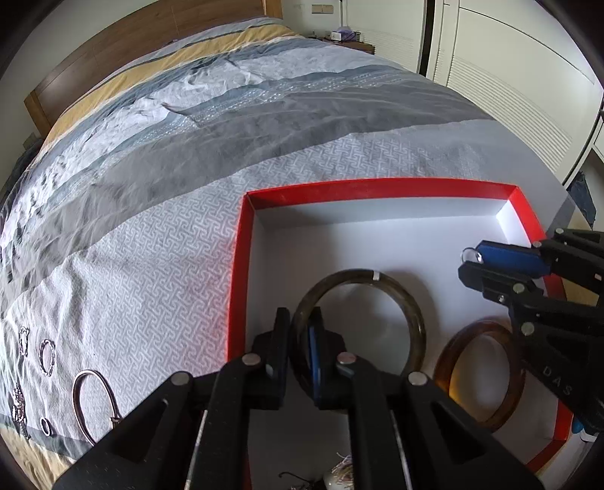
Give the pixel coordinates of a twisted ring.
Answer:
(47, 356)

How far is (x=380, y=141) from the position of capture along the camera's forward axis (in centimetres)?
19.0

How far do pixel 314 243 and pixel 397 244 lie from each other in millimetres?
54

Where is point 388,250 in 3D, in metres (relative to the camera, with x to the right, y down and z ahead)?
(0.056, -0.002, 0.137)

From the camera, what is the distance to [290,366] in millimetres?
104

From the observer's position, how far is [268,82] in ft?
1.05

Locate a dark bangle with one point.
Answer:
(399, 297)

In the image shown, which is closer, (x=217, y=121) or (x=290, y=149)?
(x=290, y=149)

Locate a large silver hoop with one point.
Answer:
[94, 403]

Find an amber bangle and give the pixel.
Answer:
[479,377]

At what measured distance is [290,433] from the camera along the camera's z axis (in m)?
0.09

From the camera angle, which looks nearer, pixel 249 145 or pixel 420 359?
pixel 420 359

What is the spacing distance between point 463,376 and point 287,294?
119 mm

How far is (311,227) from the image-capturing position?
5.72 inches

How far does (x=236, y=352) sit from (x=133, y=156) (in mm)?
308

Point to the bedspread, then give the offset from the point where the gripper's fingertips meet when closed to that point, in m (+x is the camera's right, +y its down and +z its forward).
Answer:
(158, 241), offset (-0.107, -0.044, 0.024)

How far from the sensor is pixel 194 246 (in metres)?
0.15

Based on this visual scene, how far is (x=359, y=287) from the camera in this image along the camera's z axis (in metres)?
0.13

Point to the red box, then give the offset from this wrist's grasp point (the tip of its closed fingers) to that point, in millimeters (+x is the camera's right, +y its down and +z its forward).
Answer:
(381, 186), offset (48, -74, -6)

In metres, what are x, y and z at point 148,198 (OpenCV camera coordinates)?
(-0.143, -0.053, 0.182)

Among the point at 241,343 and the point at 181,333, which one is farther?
the point at 181,333

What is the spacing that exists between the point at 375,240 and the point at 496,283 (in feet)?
0.27

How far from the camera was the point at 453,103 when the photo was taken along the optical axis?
26.1 cm
